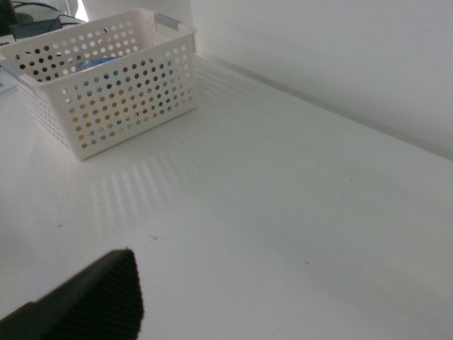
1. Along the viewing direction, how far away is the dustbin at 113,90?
The dustbin at 113,90 sits about 63.7 cm away.
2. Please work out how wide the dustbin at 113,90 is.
It measures about 25.9 cm.
